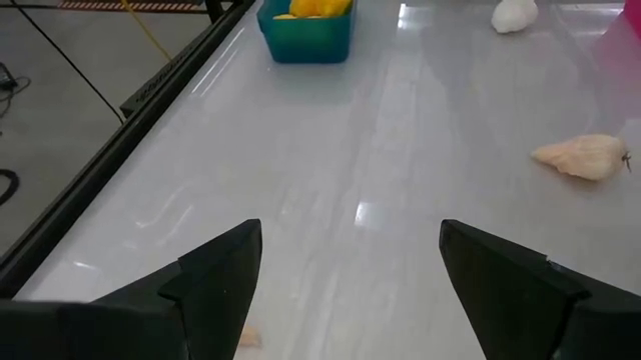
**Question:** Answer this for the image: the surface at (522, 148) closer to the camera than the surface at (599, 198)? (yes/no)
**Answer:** No.

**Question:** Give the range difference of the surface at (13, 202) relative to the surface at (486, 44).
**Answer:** Measured from the camera, the surface at (13, 202) sits behind the surface at (486, 44) by 103.2 centimeters.

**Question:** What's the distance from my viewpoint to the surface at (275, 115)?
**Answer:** Relative to the camera, the surface at (275, 115) sits at a depth of 40.3 centimeters.

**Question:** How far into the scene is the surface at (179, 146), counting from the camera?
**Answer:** In camera coordinates, the surface at (179, 146) has a depth of 38.5 centimeters.

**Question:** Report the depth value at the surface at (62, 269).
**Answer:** The surface at (62, 269) has a depth from the camera of 29.5 centimeters.

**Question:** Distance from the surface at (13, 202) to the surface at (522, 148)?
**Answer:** Straight-line distance, the surface at (522, 148) to the surface at (13, 202): 200.9 centimeters.

